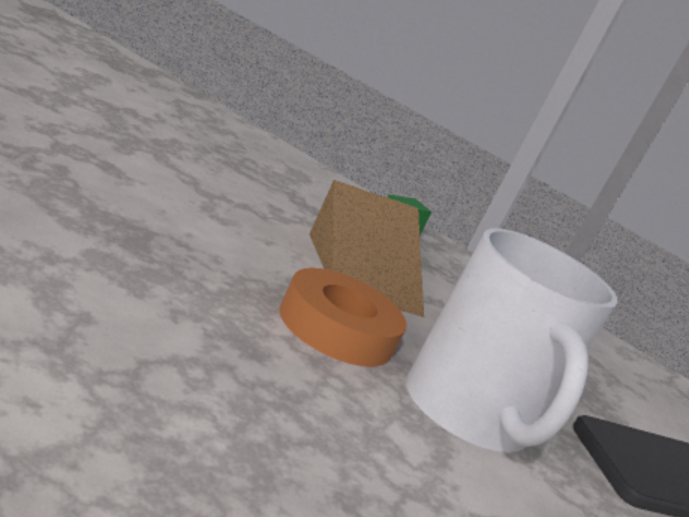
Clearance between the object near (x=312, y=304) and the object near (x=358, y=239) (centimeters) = 2
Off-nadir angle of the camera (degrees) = 70
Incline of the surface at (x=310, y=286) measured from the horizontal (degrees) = 0
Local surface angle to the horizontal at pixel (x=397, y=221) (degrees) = 28
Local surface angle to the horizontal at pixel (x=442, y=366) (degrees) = 90
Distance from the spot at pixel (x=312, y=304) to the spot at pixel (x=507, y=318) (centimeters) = 10
